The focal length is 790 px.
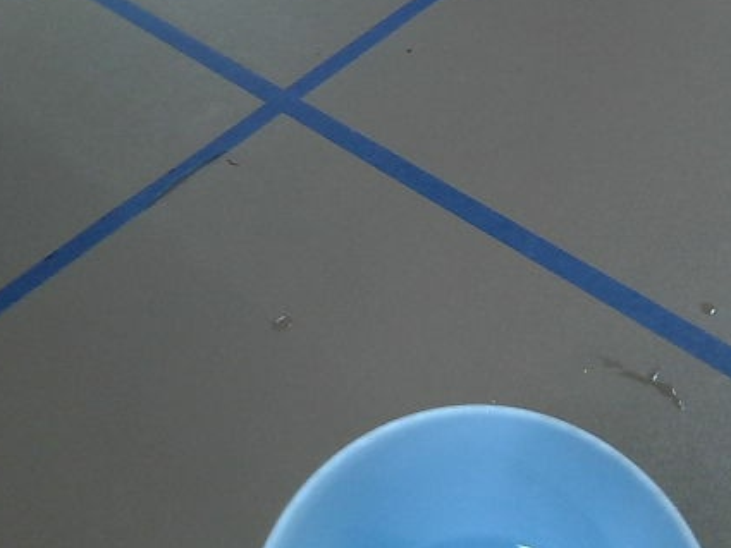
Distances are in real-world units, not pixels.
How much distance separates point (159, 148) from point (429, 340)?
5.83 inches

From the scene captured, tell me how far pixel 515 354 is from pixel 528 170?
0.269 ft

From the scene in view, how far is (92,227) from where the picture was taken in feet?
1.009

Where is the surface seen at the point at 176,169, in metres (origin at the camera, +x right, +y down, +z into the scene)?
(-0.075, -0.041, 0.321)

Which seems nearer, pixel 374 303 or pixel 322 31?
pixel 374 303

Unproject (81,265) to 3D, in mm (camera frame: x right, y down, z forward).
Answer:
(-103, -3, 296)

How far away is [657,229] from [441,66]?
0.402ft

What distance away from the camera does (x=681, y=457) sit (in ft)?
0.717

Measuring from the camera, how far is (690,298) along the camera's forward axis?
251 millimetres

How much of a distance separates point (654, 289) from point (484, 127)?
98 millimetres

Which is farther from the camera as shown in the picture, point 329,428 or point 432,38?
point 432,38

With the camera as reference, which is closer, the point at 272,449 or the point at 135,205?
the point at 272,449

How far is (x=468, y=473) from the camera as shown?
15.8cm

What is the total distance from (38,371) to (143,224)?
68 millimetres

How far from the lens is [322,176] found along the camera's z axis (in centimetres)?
30.8

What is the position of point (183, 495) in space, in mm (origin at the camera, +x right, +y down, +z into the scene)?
(-53, 65, 233)

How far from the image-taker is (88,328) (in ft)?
0.909

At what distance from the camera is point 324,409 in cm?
24.4

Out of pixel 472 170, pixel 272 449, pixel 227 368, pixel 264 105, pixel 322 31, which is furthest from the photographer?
pixel 322 31

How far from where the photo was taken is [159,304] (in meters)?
0.280

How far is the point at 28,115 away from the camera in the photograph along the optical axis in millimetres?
356

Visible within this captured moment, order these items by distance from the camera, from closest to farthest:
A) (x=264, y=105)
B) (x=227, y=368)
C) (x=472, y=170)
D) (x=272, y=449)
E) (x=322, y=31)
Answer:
(x=272, y=449) → (x=227, y=368) → (x=472, y=170) → (x=264, y=105) → (x=322, y=31)

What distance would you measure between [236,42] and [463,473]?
268 millimetres
